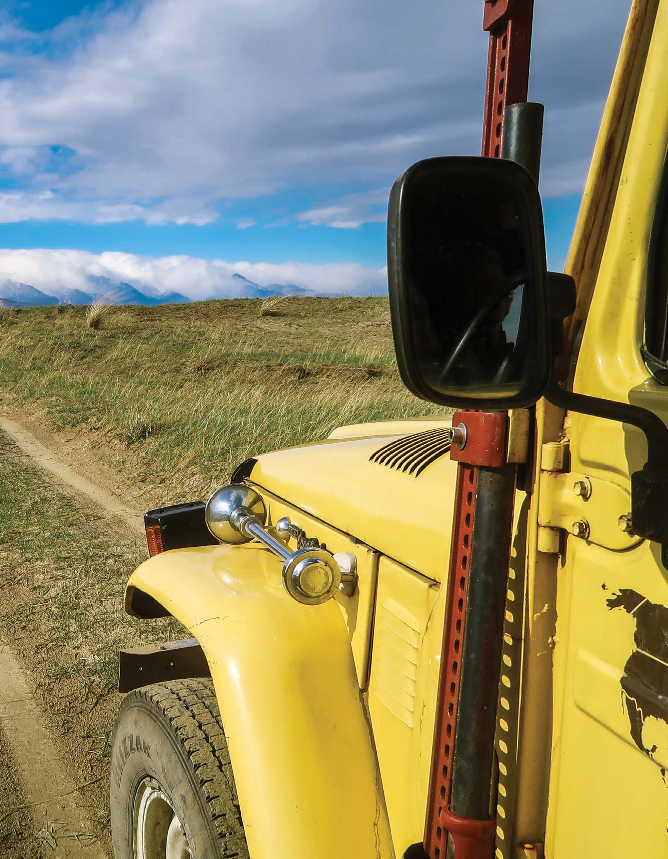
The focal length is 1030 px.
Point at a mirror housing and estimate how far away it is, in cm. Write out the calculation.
Location: (468, 283)
Edges: (456, 157), (482, 408)
Span in the image = sqrt((482 - 456)^2 + (408 - 157)^2) = 252 px
True span: about 24.4 cm
Depth = focal length * true span / span in the image = 1030 * 24.4 / 252 = 99.7 cm
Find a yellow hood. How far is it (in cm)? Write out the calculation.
Location: (372, 492)
Edges: (264, 454), (451, 521)
Span in the image = sqrt((451 - 264)^2 + (521 - 454)^2) = 199 px
True span: about 30.7 cm
Depth = focal length * true span / span in the image = 1030 * 30.7 / 199 = 158.9 cm
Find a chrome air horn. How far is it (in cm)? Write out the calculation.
Location: (247, 525)
Edges: (211, 495), (334, 593)
Span in the image = sqrt((334 - 211)^2 + (593 - 495)^2) = 157 px
True span: about 26.1 cm
Depth = focal length * true span / span in the image = 1030 * 26.1 / 157 = 171.2 cm
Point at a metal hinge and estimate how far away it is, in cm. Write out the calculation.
Location: (580, 506)
Edges: (541, 471), (631, 548)
Span in the image = sqrt((631 - 541)^2 + (548 - 471)^2) = 118 px
True span: about 12.5 cm
Depth = focal length * true span / span in the image = 1030 * 12.5 / 118 = 109.1 cm
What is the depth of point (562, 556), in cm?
112.6
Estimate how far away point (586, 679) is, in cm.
108.6
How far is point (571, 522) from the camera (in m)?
1.097
